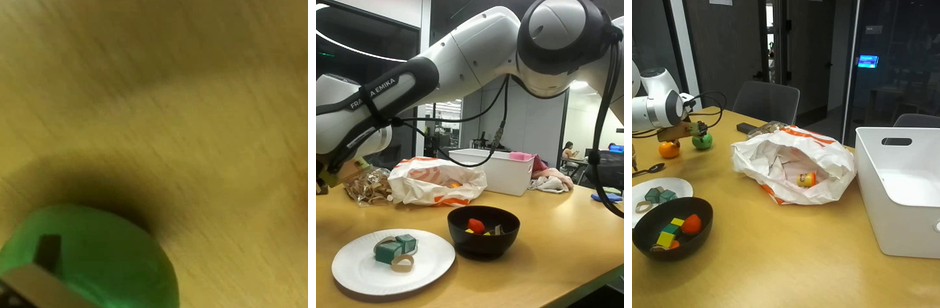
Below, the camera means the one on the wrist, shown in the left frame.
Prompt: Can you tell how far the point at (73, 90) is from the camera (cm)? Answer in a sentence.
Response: In camera coordinates, the point at (73, 90) has a depth of 17.3cm.

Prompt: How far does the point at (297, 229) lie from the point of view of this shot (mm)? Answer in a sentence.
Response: The point at (297, 229) lies at roughly 217mm from the camera.

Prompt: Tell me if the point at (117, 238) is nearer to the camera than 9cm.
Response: No

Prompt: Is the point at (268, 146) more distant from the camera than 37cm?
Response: No

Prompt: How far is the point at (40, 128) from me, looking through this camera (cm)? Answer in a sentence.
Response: The point at (40, 128) has a depth from the camera of 18.4cm.

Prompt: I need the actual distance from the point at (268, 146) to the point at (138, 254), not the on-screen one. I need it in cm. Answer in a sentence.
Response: From the point at (268, 146) to the point at (138, 254) it is 6.4cm.

